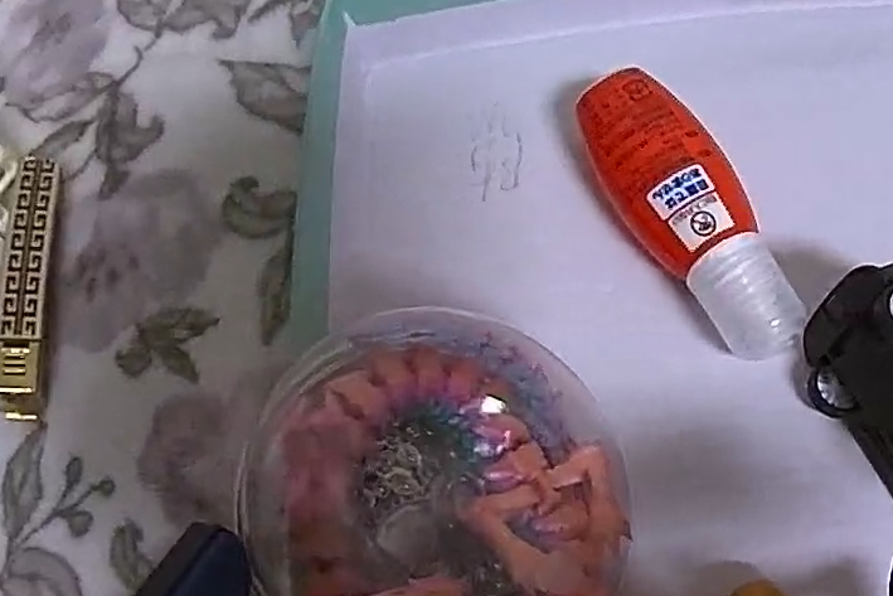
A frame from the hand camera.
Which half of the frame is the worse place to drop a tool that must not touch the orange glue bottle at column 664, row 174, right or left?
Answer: right
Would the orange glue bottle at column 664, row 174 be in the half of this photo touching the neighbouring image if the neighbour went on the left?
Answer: no
